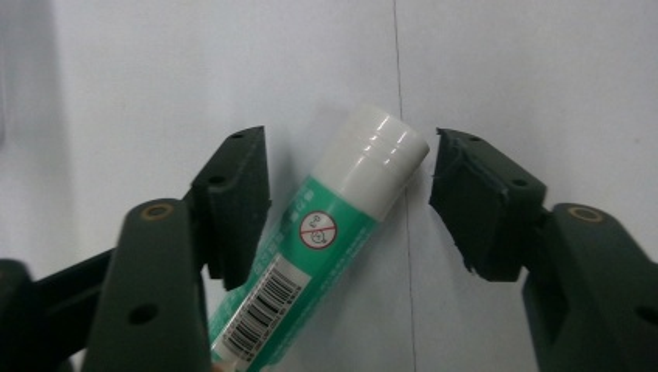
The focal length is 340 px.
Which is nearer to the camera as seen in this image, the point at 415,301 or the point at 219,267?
the point at 219,267

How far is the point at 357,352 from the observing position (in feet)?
0.376

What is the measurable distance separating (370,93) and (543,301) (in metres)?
0.076

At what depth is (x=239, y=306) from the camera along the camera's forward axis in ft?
0.303

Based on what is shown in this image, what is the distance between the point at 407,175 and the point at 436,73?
41 mm

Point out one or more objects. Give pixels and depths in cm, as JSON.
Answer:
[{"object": "green glue stick", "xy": [334, 233], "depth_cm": 8.9}]

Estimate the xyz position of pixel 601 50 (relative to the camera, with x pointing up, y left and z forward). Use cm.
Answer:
(4.4, -8.9, 10.9)

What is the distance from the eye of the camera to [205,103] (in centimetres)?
11.4

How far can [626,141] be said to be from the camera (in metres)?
0.109

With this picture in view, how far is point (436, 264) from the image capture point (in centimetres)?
11.3

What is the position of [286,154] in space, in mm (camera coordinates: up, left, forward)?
(11, 14, 113)

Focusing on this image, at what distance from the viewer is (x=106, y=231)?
4.59 inches

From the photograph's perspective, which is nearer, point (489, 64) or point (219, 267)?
point (219, 267)

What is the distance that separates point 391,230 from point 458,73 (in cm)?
5.6

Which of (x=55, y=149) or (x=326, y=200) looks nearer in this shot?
(x=326, y=200)

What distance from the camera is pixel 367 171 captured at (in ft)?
0.290

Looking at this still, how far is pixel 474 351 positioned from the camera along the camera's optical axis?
0.113 metres

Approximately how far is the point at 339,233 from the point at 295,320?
2.7 cm
